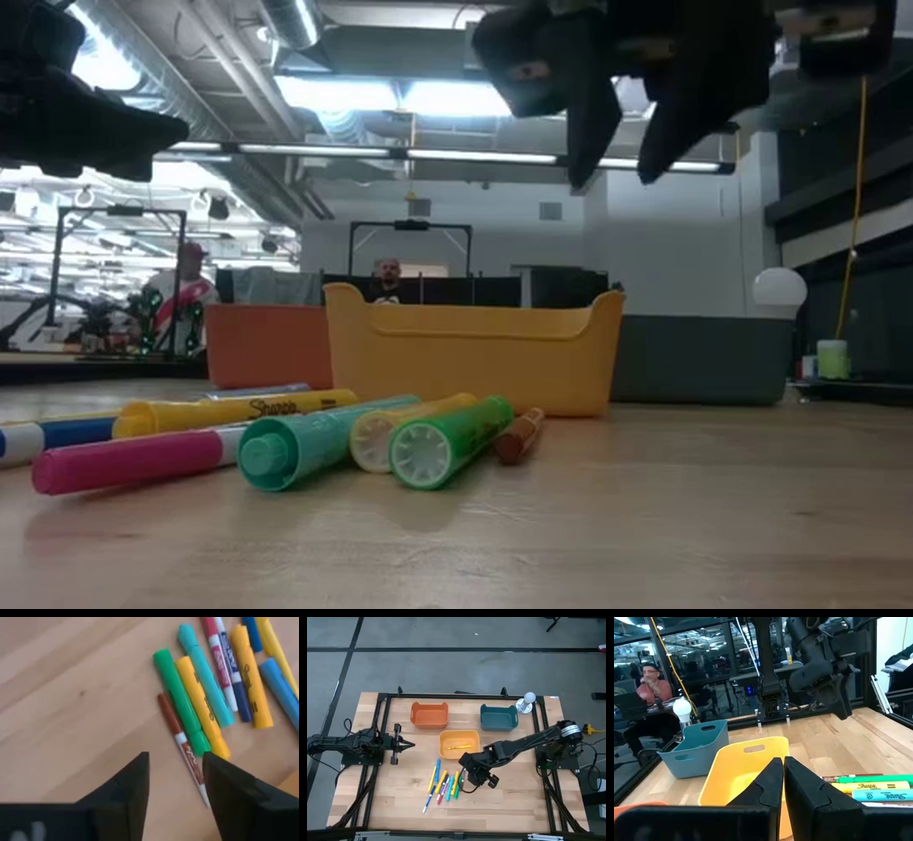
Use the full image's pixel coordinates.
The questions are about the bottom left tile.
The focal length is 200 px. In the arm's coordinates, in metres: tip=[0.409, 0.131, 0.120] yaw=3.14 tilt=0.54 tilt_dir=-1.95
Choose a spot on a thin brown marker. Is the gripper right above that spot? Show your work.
Thin brown marker: pixel (180, 744)
Where the gripper would land: (140, 759)
Gap right in the picture ≈ 0.040 m
Gap up in the picture ≈ 0.016 m
Picture right, in the arm's axes = (cos(yaw), sin(yaw)) = (cos(3.14), sin(3.14)) = (-1.000, 0.002)
Picture up, in the arm's axes = (-sin(yaw), cos(yaw)) = (-0.002, -1.000)
Move = gap right × picture right + gap up × picture up = 0.040 × (-1.000, 0.002) + 0.016 × (-0.002, -1.000) = (-0.040, -0.016) m
Goal = tip + move = (0.409, 0.131) + (-0.040, -0.016) = (0.369, 0.115) m
Length of the move = √((-0.040)² + (-0.016)²) = 0.043 m
Lined up (within 0.02 m)? 0.043 ≥ 0.02, so no
